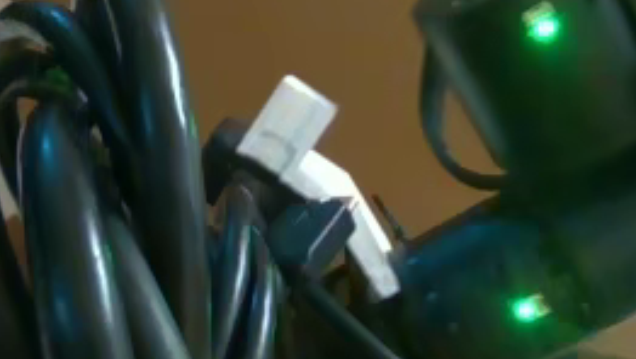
depth reading for the point at (105,59) (cm): 9.1
depth reading for the point at (527,52) (cm): 22.9
depth reading for the point at (588,192) (cm): 25.6
